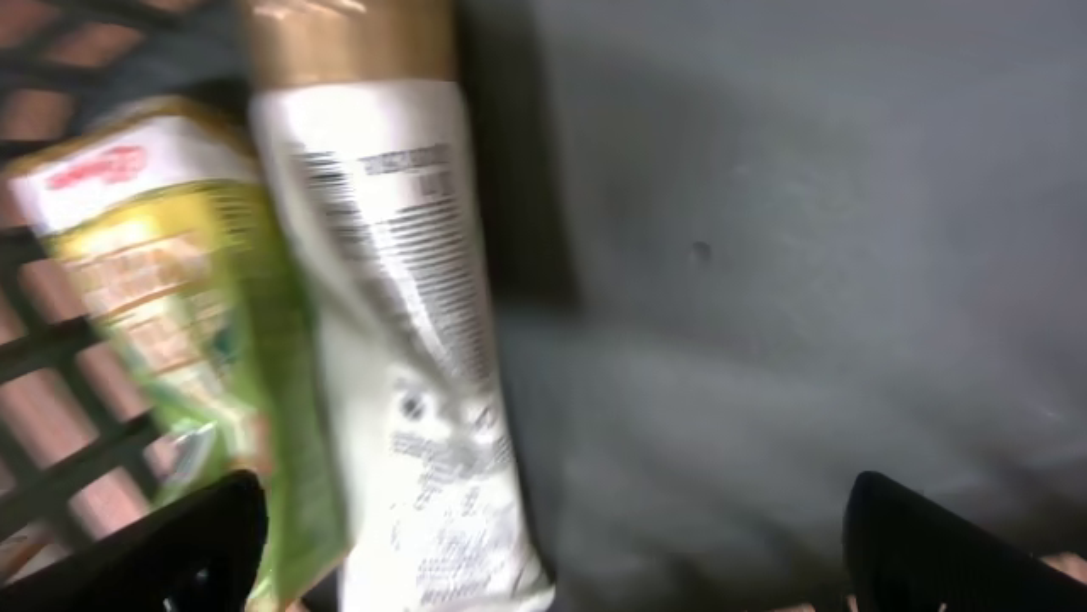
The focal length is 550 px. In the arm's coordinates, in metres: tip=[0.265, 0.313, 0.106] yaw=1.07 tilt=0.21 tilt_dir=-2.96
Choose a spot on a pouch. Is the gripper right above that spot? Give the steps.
Pouch: at (408, 340)
Where the gripper would land: (577, 336)
Offset right in the picture ≈ -0.039 m
Offset up in the picture ≈ 0.012 m
Picture right, in the arm's axes = (cos(yaw), sin(yaw)) = (cos(1.07), sin(1.07)) = (0.480, 0.877)
Picture up, in the arm's axes = (-sin(yaw), cos(yaw)) = (-0.877, 0.480)
Move = offset right × picture right + offset up × picture up = -0.039 × (0.480, 0.877) + 0.012 × (-0.877, 0.480) = (-0.029, -0.028) m
Goal = tip + move = (0.265, 0.313) + (-0.029, -0.028) = (0.236, 0.285) m
Distance to move = √((-0.029)² + (-0.028)²) = 0.040 m
Lined up (within 0.02 m)? 0.040 ≥ 0.02, so no
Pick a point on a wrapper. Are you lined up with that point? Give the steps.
Wrapper: at (170, 306)
Where the gripper would land: (577, 336)
Offset right in the picture ≈ -0.096 m
Offset up in the picture ≈ 0.021 m
Picture right, in the arm's axes = (cos(yaw), sin(yaw)) = (cos(1.07), sin(1.07)) = (0.480, 0.877)
Picture up, in the arm's axes = (-sin(yaw), cos(yaw)) = (-0.877, 0.480)
Move = offset right × picture right + offset up × picture up = -0.096 × (0.480, 0.877) + 0.021 × (-0.877, 0.480) = (-0.064, -0.074) m
Goal = tip + move = (0.265, 0.313) + (-0.064, -0.074) = (0.201, 0.239) m
Distance to move = √((-0.064)² + (-0.074)²) = 0.098 m
Lined up (within 0.02 m)? 0.098 ≥ 0.02, so no
